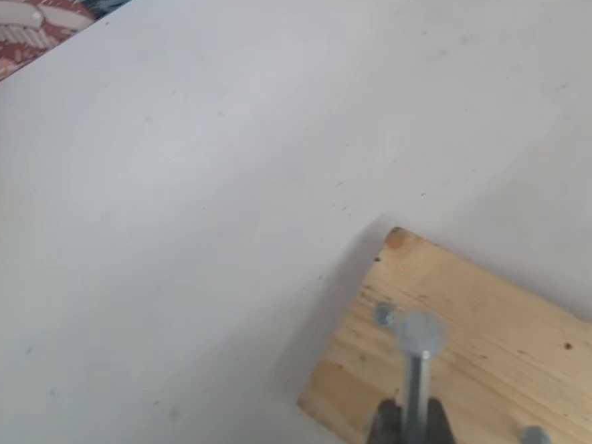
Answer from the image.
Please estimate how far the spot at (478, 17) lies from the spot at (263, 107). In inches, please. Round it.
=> approximately 6 in
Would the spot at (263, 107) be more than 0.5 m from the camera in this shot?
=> no
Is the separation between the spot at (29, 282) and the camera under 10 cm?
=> no
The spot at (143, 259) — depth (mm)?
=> approximately 299 mm
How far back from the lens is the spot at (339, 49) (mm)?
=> approximately 311 mm
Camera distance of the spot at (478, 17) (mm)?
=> approximately 275 mm
